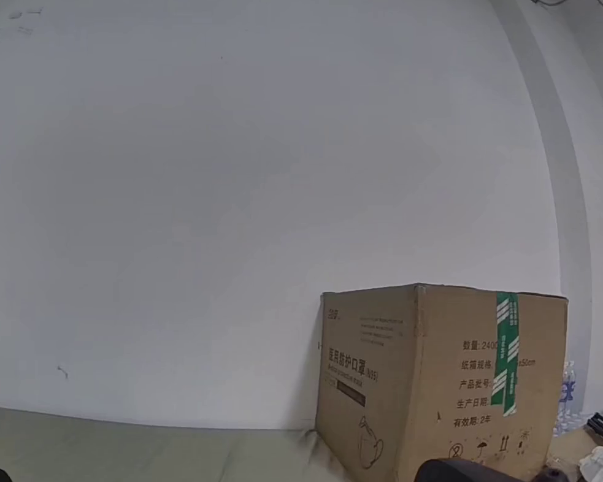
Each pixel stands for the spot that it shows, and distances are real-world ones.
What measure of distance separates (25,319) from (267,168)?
106.3 centimetres

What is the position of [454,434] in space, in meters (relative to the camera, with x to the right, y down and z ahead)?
(0.355, 0.389, 0.644)

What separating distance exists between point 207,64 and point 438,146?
1.06m

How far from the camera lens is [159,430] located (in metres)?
0.94

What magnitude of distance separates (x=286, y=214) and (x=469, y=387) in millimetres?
843

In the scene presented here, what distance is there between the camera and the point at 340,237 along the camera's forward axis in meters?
1.32

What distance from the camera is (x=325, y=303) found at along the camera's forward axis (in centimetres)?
123.1

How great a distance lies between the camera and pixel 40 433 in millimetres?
714

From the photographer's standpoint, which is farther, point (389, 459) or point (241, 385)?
point (241, 385)

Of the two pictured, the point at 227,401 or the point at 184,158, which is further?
the point at 184,158

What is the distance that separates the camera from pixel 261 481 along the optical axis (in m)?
0.70

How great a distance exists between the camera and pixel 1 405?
843 millimetres

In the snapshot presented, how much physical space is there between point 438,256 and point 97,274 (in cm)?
133.8

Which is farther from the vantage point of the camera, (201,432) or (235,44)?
(235,44)

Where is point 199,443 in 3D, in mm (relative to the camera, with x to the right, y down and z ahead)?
(-285, 609, 893)

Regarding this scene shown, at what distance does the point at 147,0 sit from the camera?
1.33 metres

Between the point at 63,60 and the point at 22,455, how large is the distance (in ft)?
5.05

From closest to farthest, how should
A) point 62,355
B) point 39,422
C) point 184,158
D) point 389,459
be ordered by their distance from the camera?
point 389,459, point 39,422, point 62,355, point 184,158

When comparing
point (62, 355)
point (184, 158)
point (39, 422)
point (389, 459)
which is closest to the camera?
point (389, 459)

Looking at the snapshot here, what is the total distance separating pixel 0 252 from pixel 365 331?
1.29 m

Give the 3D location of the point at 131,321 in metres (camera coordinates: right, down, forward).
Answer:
(-0.573, 0.265, 1.061)

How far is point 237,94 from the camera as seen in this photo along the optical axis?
132.9 centimetres

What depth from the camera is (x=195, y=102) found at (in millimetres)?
1278
